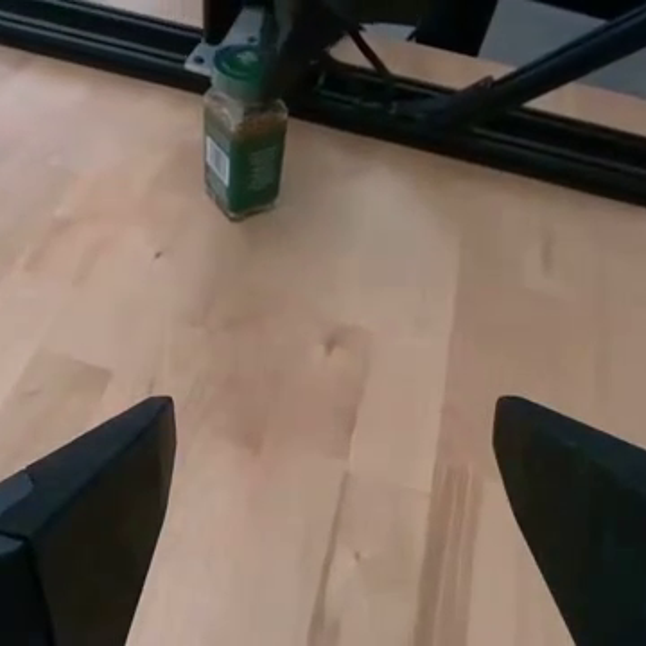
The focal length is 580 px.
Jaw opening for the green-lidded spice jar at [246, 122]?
Approximately 5.3 centimetres
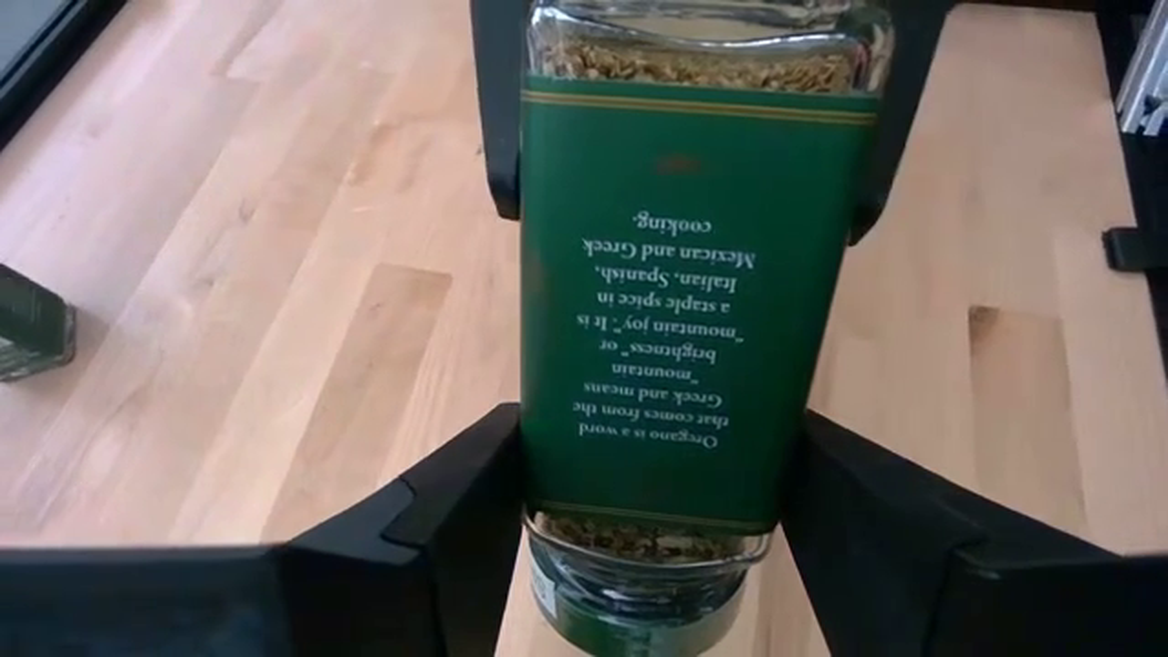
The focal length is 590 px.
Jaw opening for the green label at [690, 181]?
Approximately 4.0 centimetres
